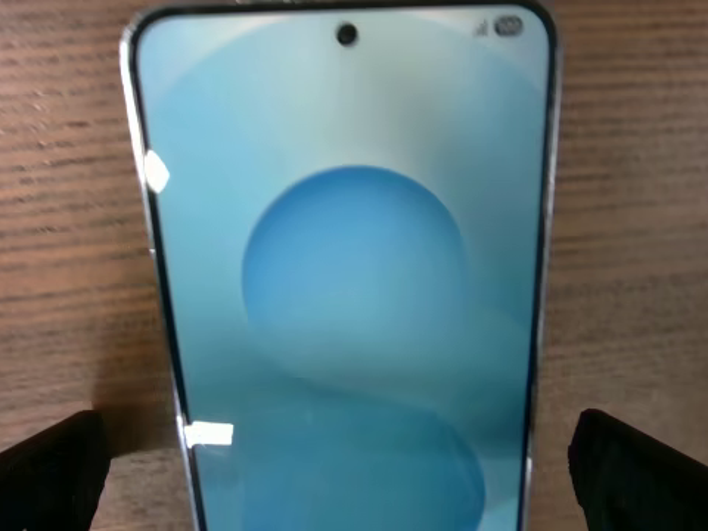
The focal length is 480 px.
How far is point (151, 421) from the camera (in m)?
0.100
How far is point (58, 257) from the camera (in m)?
0.089
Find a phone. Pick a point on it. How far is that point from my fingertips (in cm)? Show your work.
Where the fingertips would meet: pixel (338, 436), depth ≈ 9.5 cm
Phone: pixel (344, 123), depth ≈ 8.0 cm
Forward = object depth - fingertip depth = 8.0 - 9.5 = -1.5 cm
Right of the fingertips ≈ 0.1 cm
Down from the fingertips ≈ -5.8 cm
Straight-line distance = sqrt(forward^2 + right^2 + down^2) = sqrt((-1.5)^2 + 0.1^2 + (-5.8)^2) = 6.0 cm
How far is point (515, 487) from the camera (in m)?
0.104
